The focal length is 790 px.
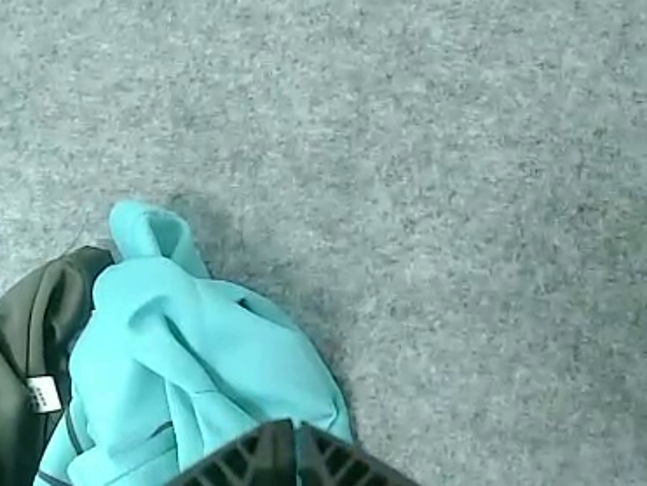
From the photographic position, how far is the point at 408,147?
34.5 centimetres

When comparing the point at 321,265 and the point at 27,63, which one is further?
the point at 27,63

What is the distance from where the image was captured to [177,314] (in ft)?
0.901

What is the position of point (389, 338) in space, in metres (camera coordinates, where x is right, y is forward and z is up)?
(0.027, 0.321, -0.039)

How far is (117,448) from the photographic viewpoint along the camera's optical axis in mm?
274

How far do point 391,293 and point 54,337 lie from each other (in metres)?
0.139

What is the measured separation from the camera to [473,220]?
1.090 feet

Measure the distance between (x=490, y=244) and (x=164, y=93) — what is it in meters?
0.163

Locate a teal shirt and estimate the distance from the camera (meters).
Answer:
[187, 361], 0.272 meters

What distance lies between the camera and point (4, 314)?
32.1 cm

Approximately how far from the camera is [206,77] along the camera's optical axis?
1.207 feet

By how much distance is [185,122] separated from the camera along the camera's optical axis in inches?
14.30

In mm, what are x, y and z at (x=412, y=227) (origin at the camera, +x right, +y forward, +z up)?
(38, 335, 7)

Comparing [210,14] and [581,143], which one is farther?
[210,14]

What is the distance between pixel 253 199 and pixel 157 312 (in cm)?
9.0

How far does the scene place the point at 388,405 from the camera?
1.029ft

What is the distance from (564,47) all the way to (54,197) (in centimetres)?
23.5

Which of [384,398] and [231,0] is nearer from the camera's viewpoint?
[384,398]
